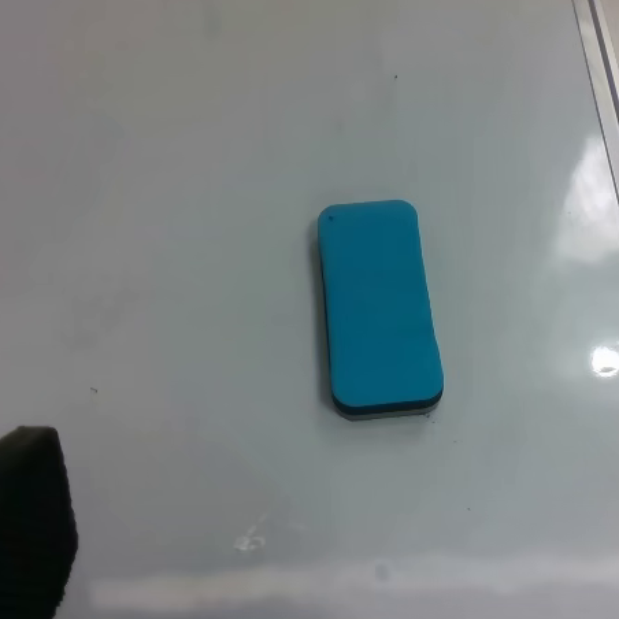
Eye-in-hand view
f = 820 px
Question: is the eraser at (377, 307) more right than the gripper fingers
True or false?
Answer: false

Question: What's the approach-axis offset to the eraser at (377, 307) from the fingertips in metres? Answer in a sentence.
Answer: That'd be 0.296m.

